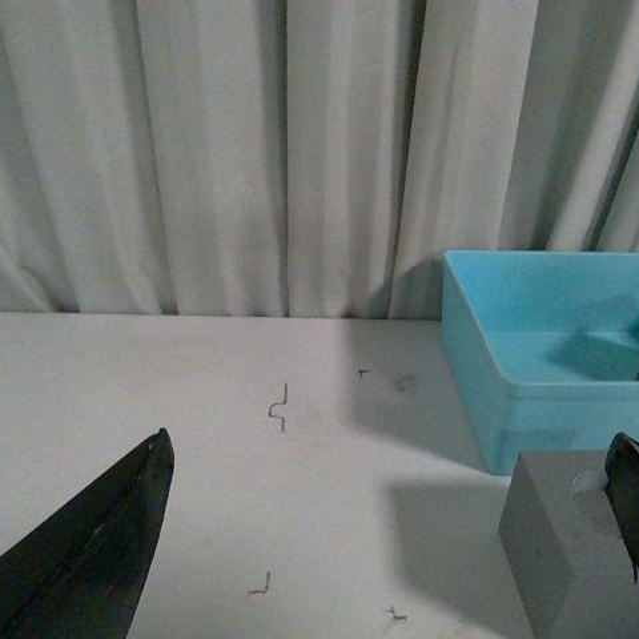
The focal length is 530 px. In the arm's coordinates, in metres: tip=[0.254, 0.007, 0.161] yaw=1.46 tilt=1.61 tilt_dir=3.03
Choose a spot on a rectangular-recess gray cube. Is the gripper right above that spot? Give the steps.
Rectangular-recess gray cube: at (567, 558)
Where the gripper would land: below the picture
Error right in the picture ≈ 0.122 m
Error up in the picture ≈ 0.108 m
Picture right, in the arm's axes = (cos(yaw), sin(yaw)) = (cos(1.46), sin(1.46)) = (0.111, 0.994)
Picture up, in the arm's axes = (-sin(yaw), cos(yaw)) = (-0.994, 0.111)
Move = error right * picture right + error up * picture up = 0.122 * (0.111, 0.994) + 0.108 * (-0.994, 0.111) = (-0.094, 0.133) m
Target = tip + move = (0.254, 0.007) + (-0.094, 0.133) = (0.160, 0.140) m
Length of the move = sqrt((-0.094)^2 + 0.133^2) = 0.163 m
Lined up (within 0.02 m)? 0.163 >= 0.02, so no
